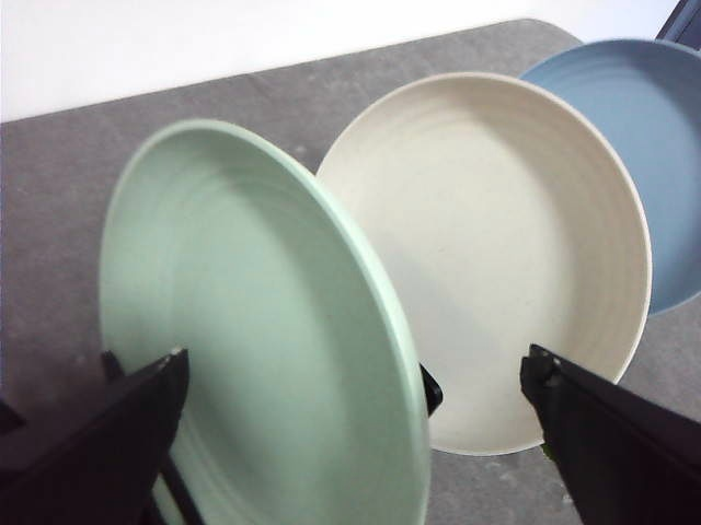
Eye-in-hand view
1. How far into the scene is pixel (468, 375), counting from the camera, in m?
Pixel (468, 375) sits about 0.280 m away.
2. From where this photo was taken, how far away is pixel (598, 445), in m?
About 0.101 m from the camera.
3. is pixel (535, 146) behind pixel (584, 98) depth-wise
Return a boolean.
false
